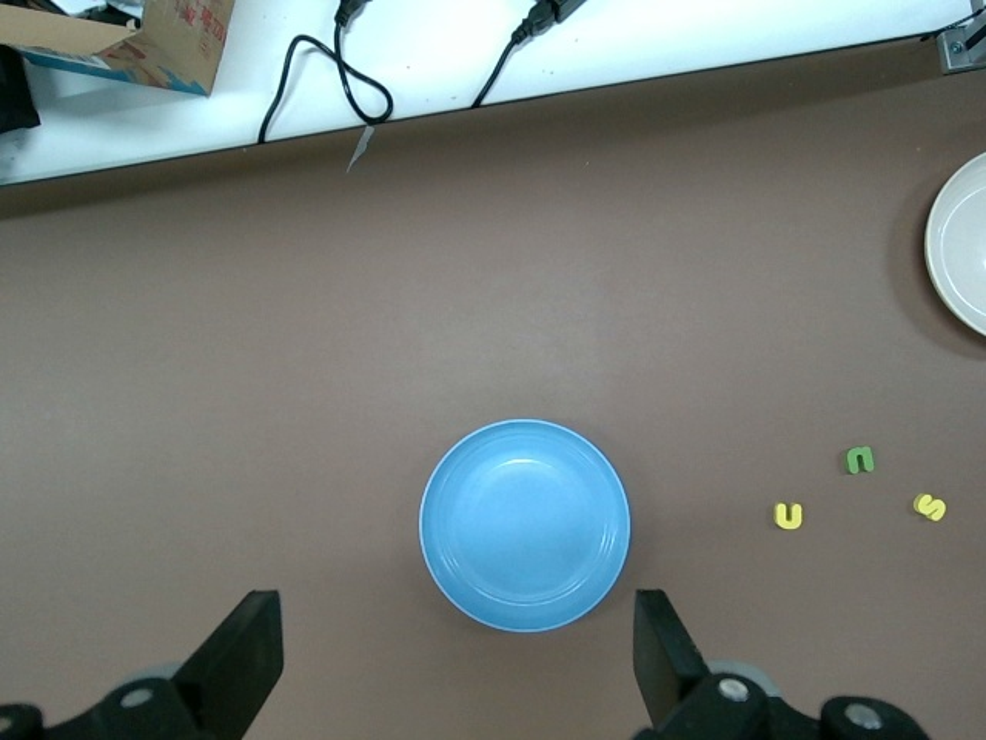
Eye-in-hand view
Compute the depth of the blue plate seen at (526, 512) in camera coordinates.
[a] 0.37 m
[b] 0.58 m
b
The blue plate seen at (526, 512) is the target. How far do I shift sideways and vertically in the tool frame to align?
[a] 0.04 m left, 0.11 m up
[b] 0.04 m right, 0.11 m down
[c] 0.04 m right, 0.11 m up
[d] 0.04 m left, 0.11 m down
b
